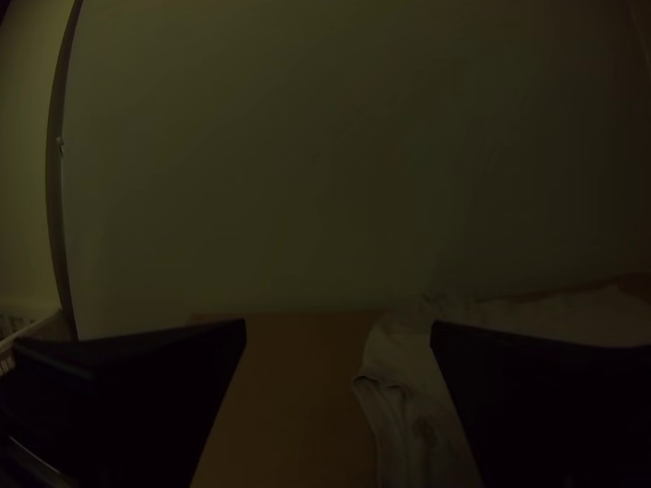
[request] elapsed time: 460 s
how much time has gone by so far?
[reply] 460 seconds
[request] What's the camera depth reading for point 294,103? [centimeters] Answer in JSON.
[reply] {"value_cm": 51.2}
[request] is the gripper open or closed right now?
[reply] it's open
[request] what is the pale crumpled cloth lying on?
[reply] it's lying on a brown, flat surface that looks like a table.
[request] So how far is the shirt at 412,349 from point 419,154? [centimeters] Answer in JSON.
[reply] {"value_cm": 34.7}
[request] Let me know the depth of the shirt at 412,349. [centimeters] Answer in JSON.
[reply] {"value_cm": 38.4}
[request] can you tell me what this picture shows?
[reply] a dim view past two dark gripper fingers of a brown surface with a pale crumpled piece of clothing on it, in front of a plain wall or panel.
